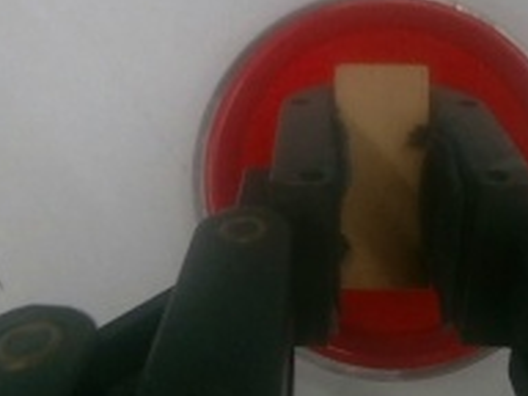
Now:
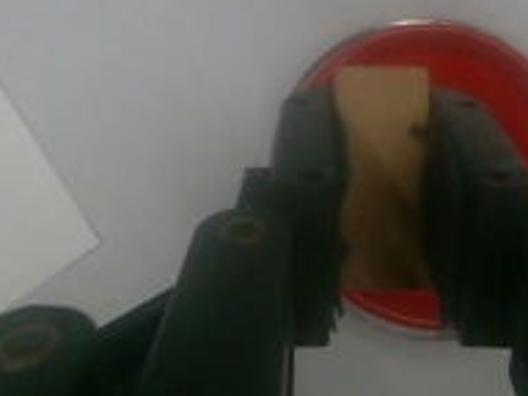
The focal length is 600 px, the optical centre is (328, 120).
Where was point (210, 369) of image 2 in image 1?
on the gripper
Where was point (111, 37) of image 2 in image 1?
[11, 33]
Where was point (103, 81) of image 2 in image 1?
[3, 85]
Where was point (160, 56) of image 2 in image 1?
[69, 52]
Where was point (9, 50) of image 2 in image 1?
out of view
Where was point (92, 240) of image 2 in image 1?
out of view
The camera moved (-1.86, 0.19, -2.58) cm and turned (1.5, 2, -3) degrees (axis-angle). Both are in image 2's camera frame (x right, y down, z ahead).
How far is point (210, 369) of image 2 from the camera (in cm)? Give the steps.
Match in image 1: it moves with the camera, so can't triangulate
Estimated depth ~ 5.3 cm
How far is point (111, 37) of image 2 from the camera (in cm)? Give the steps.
Match in image 1: (11, 33)
Lens distortion: small
Without the rotation = (11, 33) rotated by (-1.5, -2, 3) degrees = (-10, 30)
Shift in x = -10 - 111 = -121 px
Pixels from centre = -10 - 328 = -338 px
Depth = (focal length * move right - pixels from centre * move ahead) / shift = (600 * (-1.86) - (-338) * (-2.58)) / (-121) = (-1116 - 872.04) / (-121) = -1988.04 / (-121) = 16.4 cm
